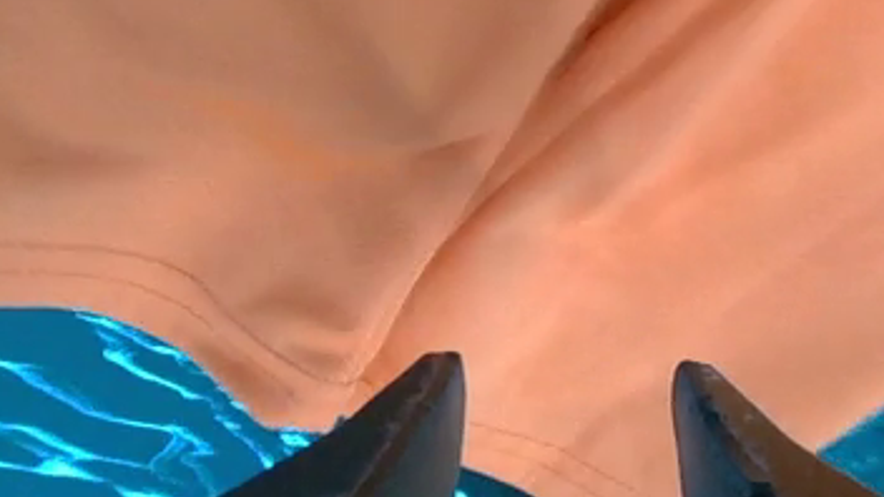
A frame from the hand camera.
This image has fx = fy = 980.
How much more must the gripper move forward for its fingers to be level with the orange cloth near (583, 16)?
1.7 in
